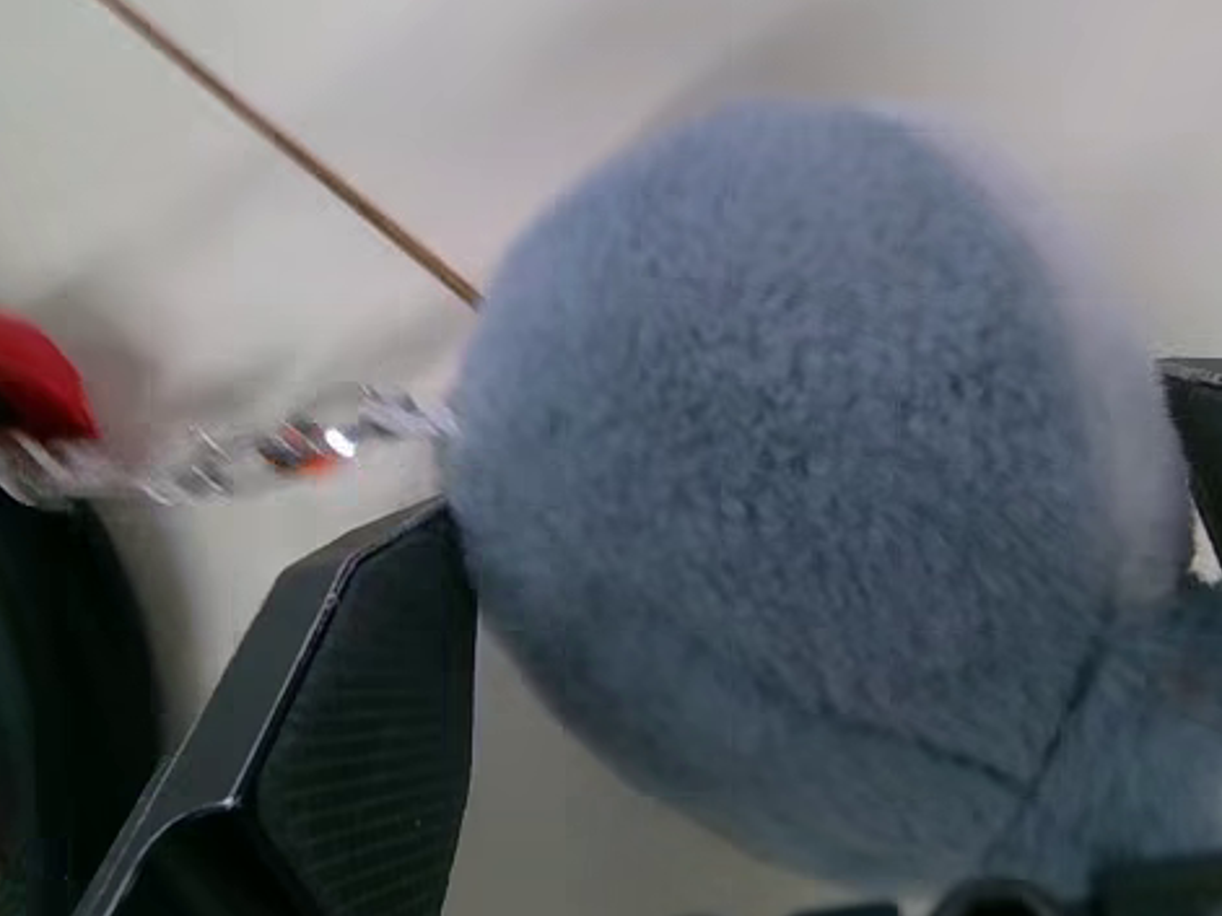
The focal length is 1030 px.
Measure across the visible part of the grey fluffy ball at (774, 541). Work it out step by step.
Real size ~ 5.9 cm
Edge pixels: (496, 636), (1167, 409)
Size in pixels = sqrt((1167 - 496)**2 + (636 - 409)**2) = 708 px
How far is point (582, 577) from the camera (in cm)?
8.3
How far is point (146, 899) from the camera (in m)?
0.058
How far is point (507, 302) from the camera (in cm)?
9.1
